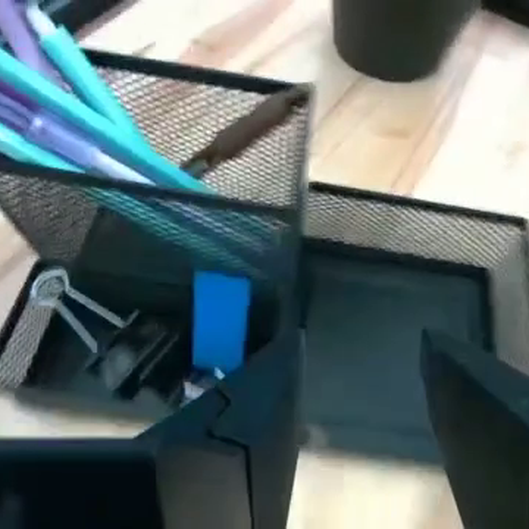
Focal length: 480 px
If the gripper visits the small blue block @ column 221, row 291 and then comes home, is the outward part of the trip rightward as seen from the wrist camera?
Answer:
no
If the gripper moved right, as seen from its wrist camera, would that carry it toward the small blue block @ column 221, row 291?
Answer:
no
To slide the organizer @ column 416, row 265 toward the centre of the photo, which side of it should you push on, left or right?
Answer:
right
